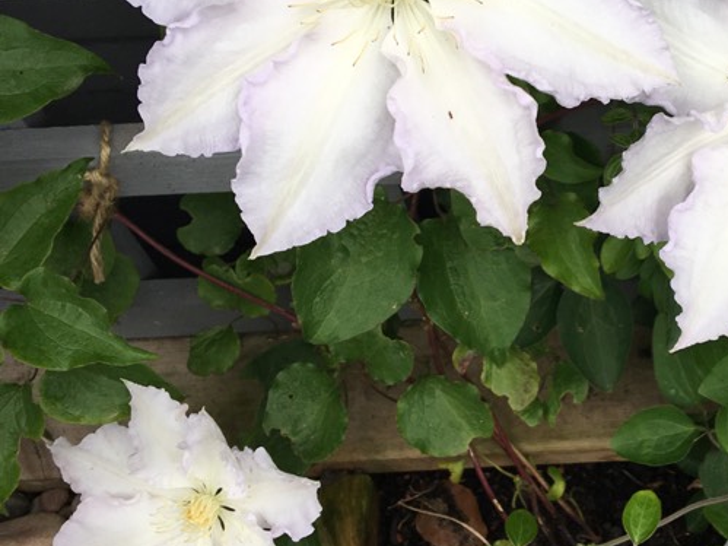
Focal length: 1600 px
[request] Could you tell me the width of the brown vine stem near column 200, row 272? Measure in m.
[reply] About 0.003m.
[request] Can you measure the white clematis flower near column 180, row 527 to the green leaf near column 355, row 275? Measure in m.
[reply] Roughly 0.120m.
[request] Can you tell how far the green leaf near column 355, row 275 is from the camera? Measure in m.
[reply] Close to 0.481m.
